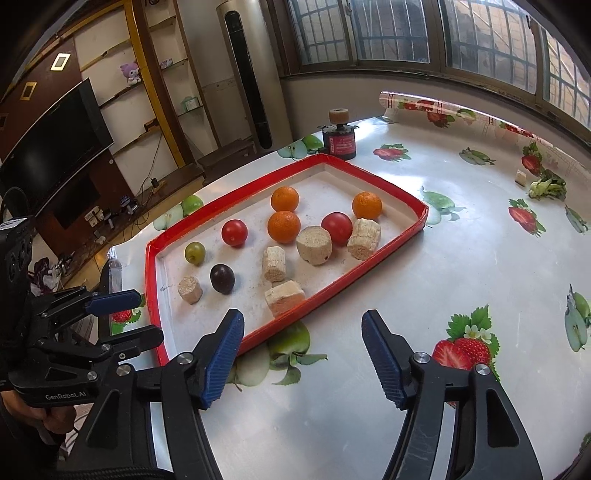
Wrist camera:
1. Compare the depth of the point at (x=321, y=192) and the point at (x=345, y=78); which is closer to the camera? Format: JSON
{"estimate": "point at (x=321, y=192)"}
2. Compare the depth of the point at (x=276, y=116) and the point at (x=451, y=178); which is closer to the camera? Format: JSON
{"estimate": "point at (x=451, y=178)"}
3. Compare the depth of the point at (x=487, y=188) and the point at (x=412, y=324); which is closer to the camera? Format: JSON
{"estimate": "point at (x=412, y=324)"}
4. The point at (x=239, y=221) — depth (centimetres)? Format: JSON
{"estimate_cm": 25.6}
